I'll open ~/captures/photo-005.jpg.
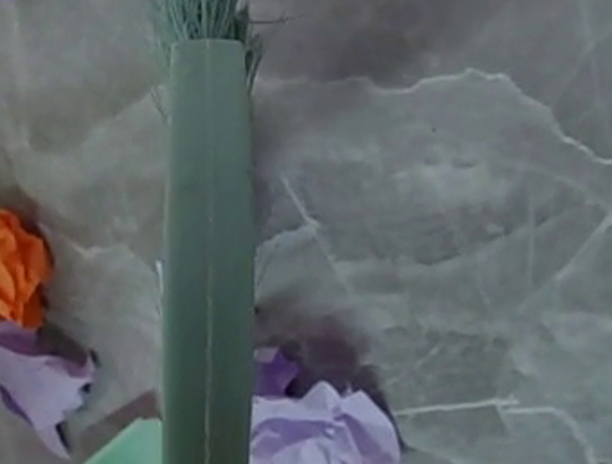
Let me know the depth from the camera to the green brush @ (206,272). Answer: 7.7 centimeters.
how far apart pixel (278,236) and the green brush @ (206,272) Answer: 21.7 centimeters.
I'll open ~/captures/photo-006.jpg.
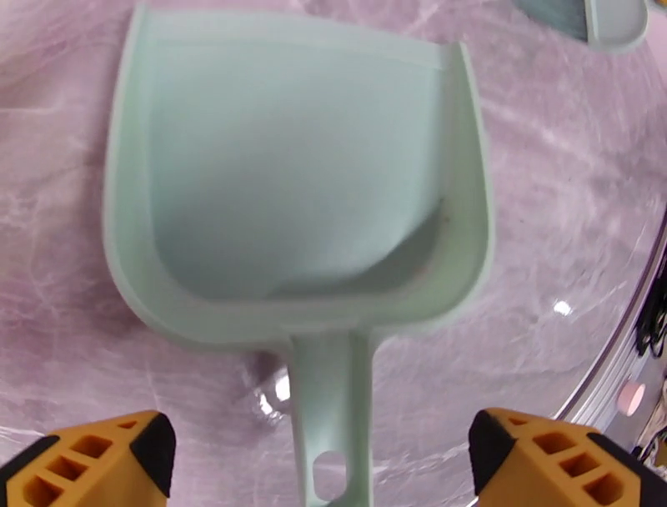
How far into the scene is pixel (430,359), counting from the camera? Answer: 16.4 centimeters.
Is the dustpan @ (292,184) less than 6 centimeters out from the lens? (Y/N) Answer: N.
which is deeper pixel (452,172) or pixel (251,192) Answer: Pixel (452,172).
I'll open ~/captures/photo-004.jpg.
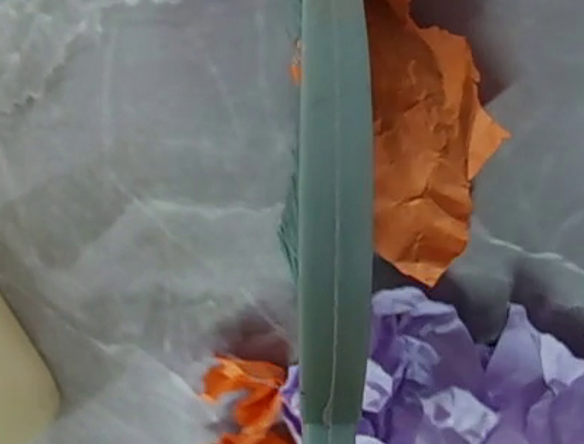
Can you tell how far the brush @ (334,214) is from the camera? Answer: 7.7 centimeters.
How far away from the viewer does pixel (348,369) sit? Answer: 8.0 centimeters.
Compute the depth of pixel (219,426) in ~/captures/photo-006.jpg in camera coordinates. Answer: 13.8 centimeters.
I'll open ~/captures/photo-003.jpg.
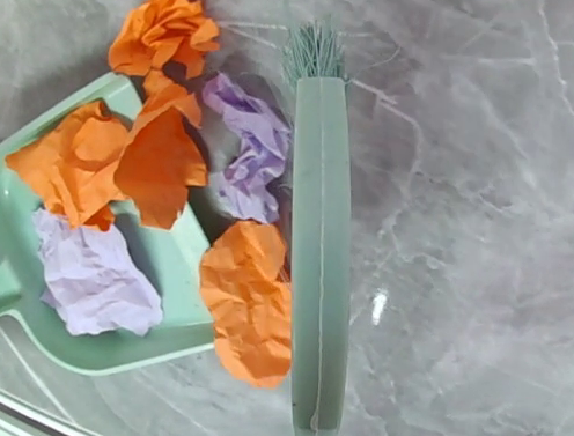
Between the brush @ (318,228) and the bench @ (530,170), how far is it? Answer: 18.7 centimeters.
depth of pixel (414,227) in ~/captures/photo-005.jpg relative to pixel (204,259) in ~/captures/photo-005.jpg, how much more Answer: 17.5 centimeters.
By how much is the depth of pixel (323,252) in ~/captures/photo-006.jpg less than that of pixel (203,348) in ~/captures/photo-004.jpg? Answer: 15.0 centimeters.
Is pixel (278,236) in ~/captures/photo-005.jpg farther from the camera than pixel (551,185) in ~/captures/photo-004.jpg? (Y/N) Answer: Y.
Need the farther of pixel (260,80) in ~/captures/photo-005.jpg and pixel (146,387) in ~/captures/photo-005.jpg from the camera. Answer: Pixel (146,387) in ~/captures/photo-005.jpg.
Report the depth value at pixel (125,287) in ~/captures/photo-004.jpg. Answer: 31.1 centimeters.
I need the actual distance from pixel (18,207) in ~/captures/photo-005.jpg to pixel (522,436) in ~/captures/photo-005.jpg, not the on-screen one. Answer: 31.7 centimeters.
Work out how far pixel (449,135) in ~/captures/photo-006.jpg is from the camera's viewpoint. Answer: 14.8 centimeters.
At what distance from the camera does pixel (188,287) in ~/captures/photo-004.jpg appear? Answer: 27.4 centimeters.
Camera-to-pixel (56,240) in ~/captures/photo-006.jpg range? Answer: 10.6 centimeters.
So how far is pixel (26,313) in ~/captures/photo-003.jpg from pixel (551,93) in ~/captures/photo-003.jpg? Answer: 31.3 centimeters.
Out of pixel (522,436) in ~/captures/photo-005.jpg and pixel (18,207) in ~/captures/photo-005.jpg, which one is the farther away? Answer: Pixel (18,207) in ~/captures/photo-005.jpg.
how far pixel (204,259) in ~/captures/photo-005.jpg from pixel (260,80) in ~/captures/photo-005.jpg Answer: 21.1 centimeters.
